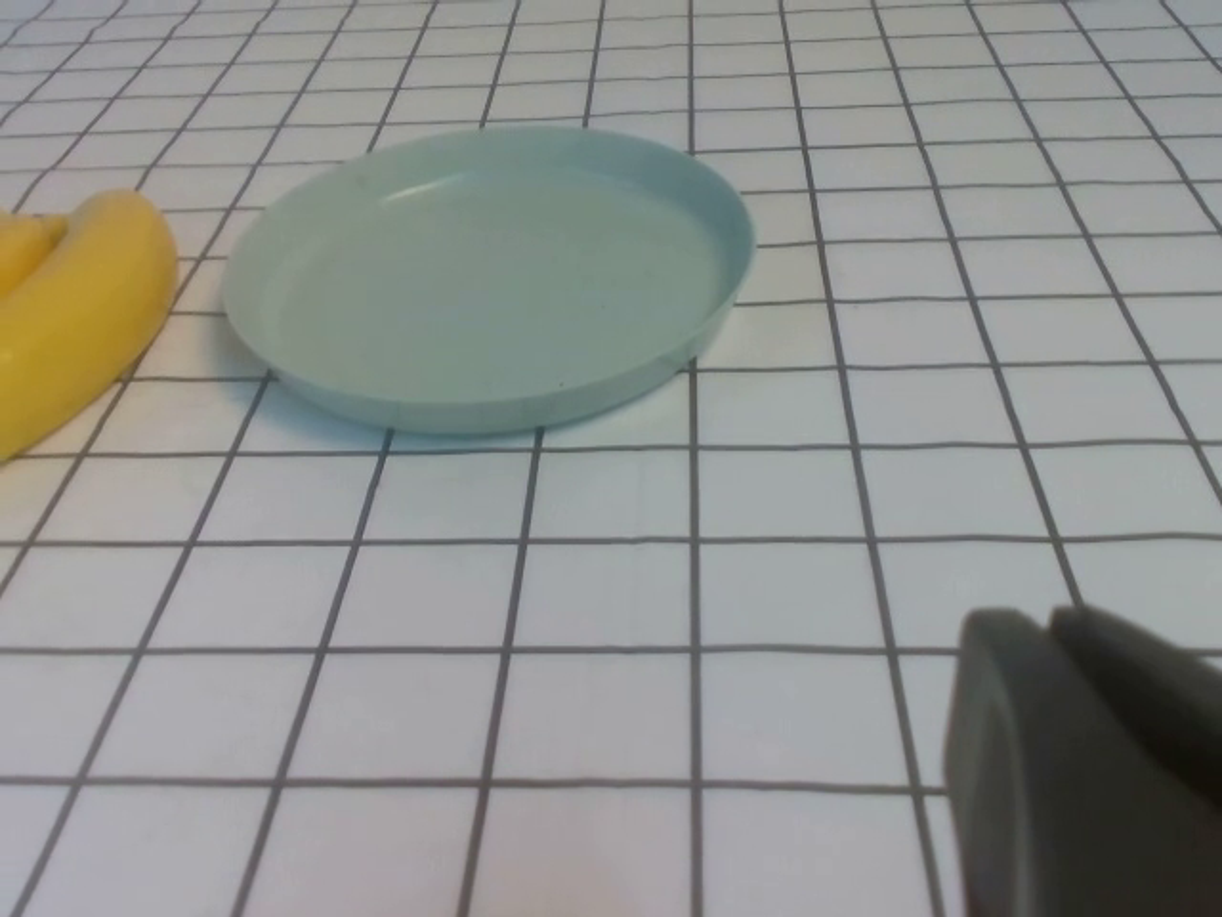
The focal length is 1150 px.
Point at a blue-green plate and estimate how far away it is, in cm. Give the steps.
Location: (510, 277)
Edge pixels: (225, 307), (751, 255)
Size in the image = √((751 − 225)² + (307 − 255)²) = 529 px
Actual size ≈ 18.2 cm
Distance from the camera = focal length × actual size / size in the image = 1150 × 18.2 / 529 = 39.6 cm
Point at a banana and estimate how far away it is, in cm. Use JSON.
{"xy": [90, 306], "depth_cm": 37.4}
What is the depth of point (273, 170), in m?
0.507
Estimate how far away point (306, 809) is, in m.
0.262
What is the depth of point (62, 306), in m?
0.367
